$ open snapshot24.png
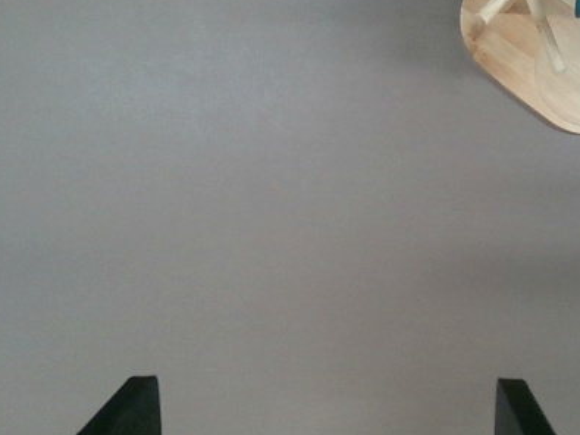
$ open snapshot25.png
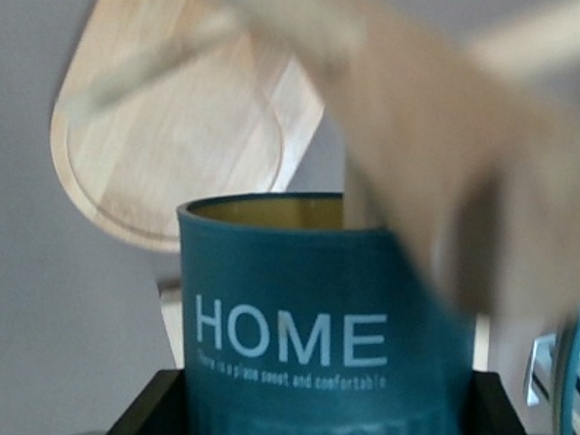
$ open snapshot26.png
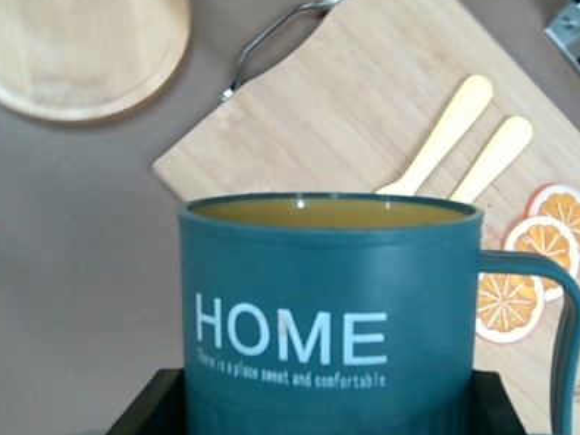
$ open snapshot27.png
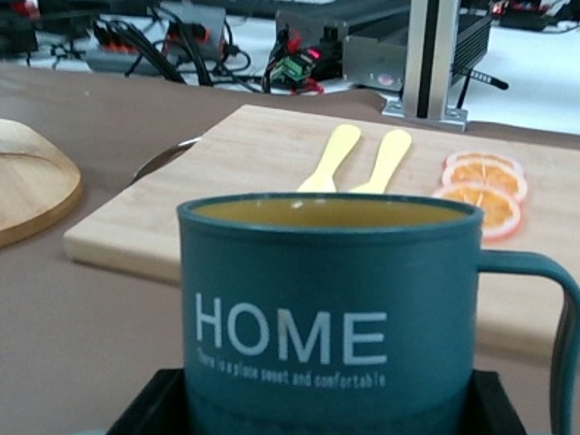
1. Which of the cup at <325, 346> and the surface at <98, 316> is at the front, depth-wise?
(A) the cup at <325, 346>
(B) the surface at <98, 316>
A
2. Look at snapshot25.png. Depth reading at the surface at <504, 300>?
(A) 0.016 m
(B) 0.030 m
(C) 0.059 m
C
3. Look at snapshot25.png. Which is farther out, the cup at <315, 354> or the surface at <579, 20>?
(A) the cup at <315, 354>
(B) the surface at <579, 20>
A
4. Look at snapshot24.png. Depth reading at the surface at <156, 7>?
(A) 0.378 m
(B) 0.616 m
B
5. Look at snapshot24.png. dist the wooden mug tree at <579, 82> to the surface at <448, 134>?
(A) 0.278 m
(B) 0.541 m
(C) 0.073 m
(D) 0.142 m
D
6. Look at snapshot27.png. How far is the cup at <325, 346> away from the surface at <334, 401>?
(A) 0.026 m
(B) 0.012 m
B
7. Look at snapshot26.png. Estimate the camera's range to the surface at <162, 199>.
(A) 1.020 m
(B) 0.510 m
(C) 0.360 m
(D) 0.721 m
C
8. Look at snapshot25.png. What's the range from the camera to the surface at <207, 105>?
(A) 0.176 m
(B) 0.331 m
B
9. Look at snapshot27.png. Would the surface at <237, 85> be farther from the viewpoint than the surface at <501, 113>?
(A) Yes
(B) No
A
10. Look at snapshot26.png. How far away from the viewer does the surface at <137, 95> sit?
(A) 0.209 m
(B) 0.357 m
B
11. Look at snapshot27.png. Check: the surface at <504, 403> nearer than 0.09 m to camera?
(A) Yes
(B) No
B
